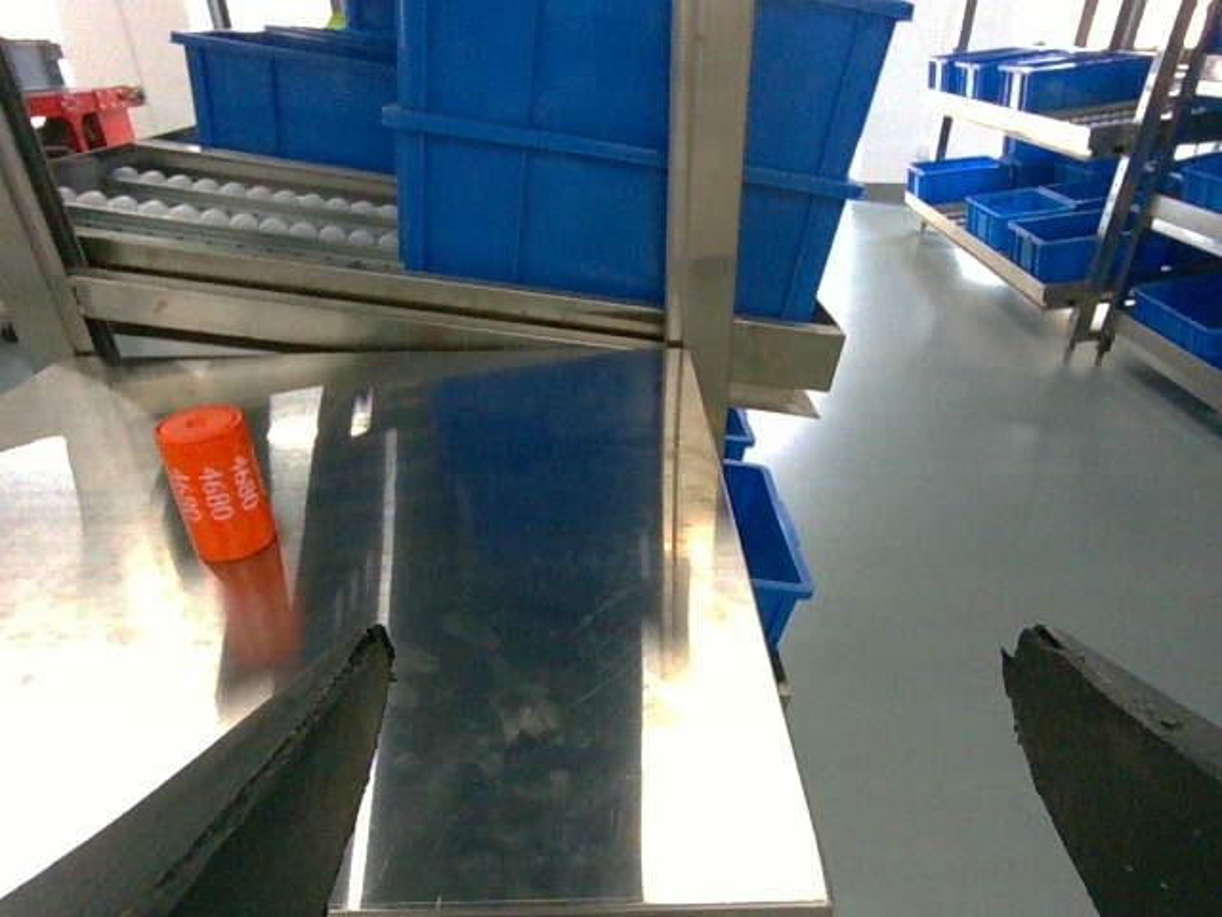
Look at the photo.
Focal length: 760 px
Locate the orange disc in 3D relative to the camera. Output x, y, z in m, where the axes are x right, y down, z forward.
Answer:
(-0.235, -0.014, 0.423)
